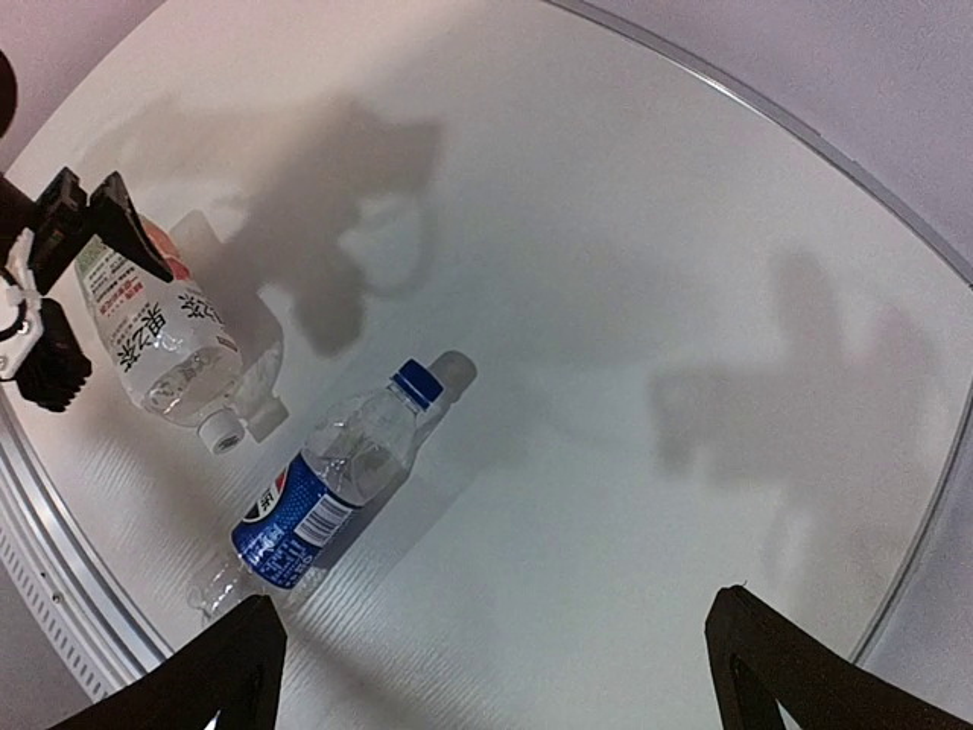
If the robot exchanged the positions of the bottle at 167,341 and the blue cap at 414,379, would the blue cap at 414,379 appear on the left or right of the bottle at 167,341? Left.
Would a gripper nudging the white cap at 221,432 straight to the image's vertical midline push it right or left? Right.
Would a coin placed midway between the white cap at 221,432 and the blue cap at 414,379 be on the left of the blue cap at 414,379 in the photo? Yes.
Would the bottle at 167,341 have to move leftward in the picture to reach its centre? No.
